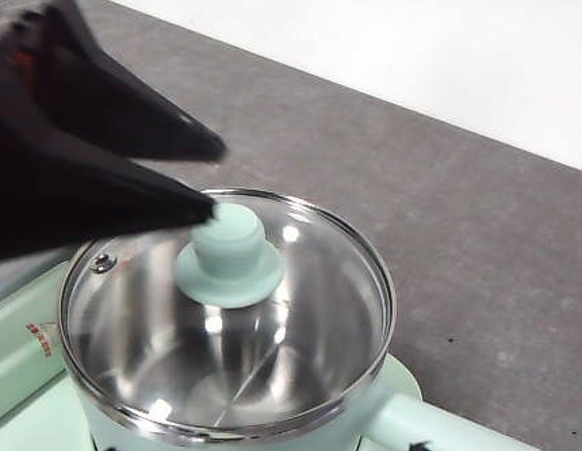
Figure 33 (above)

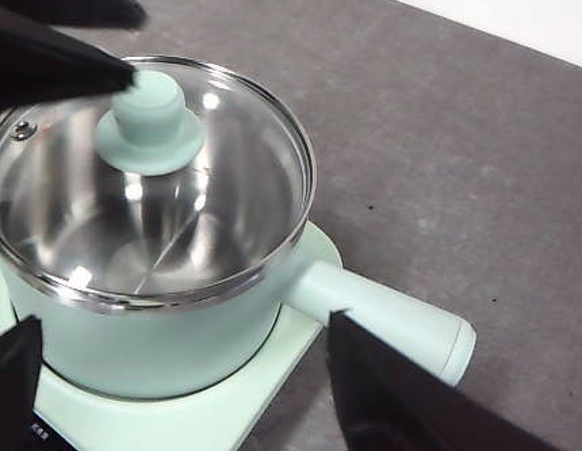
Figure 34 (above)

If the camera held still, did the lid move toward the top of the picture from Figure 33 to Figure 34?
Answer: Yes.
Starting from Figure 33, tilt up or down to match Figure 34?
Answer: Down.
